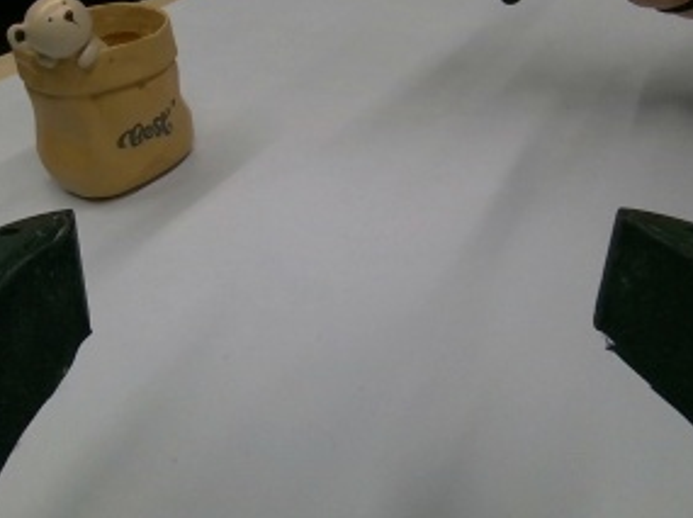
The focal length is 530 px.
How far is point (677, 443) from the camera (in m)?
0.169
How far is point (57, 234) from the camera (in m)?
0.082
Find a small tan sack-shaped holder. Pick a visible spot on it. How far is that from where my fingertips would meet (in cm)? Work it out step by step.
Where the fingertips would meet: at (351, 235), depth ≈ 11.2 cm
Small tan sack-shaped holder: at (100, 76), depth ≈ 24.3 cm
Ahead = object depth − fingertip depth = 24.3 − 11.2 = 13.1 cm
Right of the fingertips ≈ -10.4 cm
Down from the fingertips ≈ -7.1 cm
Straight-line distance = √(ahead² + right² + down²) = √(13.1² + (-10.4)² + (-7.1)²) = 18.2 cm
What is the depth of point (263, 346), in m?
0.205
